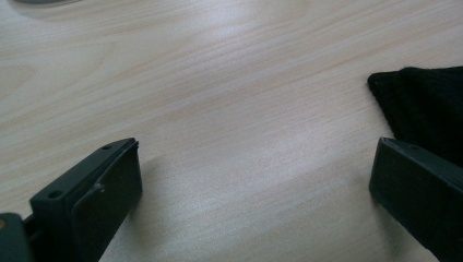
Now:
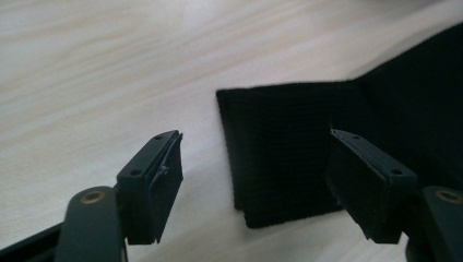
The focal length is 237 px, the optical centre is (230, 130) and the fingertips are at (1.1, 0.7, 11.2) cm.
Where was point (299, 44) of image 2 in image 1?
[456, 27]
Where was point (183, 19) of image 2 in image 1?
[309, 5]
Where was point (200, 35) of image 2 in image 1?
[331, 20]
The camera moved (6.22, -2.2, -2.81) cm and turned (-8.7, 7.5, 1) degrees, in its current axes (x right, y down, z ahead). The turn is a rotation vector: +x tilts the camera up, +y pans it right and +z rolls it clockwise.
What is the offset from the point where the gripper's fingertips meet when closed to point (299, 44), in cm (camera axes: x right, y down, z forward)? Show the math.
Same point in image 1: (456, 27)
Lens distortion: small
With the camera's turn undone = (456, 27) rotated by (8.7, -7.5, -1) degrees = (415, -8)
Disparity in x = 415 − 299 = 116 px
Pixels from centre = 415 − 230 = 185 px
Depth = (focal length × move right − pixels from centre × move ahead) / disparity = (237 × 6.22 − 185 × (-2.81)) / 116 = (1474.14 − (-519.85)) / 116 = 1993.99 / 116 = 17.2 cm
Right of the camera = (x − centre x) × depth / focal length = (299 − 230) × 17.2 / 237 = 5.0 cm
Down from the camera = (y − centre y) × depth / focal length = (44 − 130) × 17.2 / 237 = -6.2 cm
Offset = (right, down, depth) − fingertips = (5.0, -6.2, 17.2) − (1.1, 0.7, 11.2) = (3.9, -6.9, 6.0) cm
Is that point where the fingertips would close? no
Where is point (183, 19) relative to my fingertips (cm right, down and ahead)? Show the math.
Same point in image 1: (309, 5)
Lens distortion: small
With the camera's turn undone = (309, 5) rotated by (8.7, -7.5, -1) degrees = (279, -41)
Disparity in x = 279 − 183 = 96 px
Pixels from centre = 279 − 230 = 49 px
Depth = (focal length × move right − pixels from centre × move ahead) / disparity = (237 × 6.22 − 49 × (-2.81)) / 96 = (1474.14 − (-137.69)) / 96 = 1611.83 / 96 = 16.8 cm
Right of the camera = (x − centre x) × depth / focal length = (183 − 230) × 16.8 / 237 = -3.3 cm
Down from the camera = (y − centre y) × depth / focal length = (19 − 130) × 16.8 / 237 = -7.9 cm
Offset = (right, down, depth) − fingertips = (-3.3, -7.9, 16.8) − (1.1, 0.7, 11.2) = (-4.4, -8.6, 5.6) cm
Is that point where the fingertips would close? no
